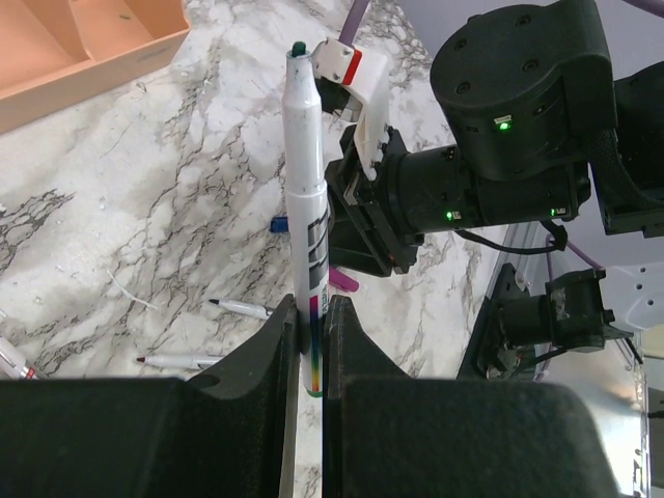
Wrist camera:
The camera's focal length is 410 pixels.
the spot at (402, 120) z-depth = 0.525 meters
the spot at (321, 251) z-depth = 0.106 meters
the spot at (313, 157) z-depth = 0.087 meters
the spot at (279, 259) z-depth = 0.343 meters
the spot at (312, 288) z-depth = 0.114 meters
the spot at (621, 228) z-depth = 0.216 meters
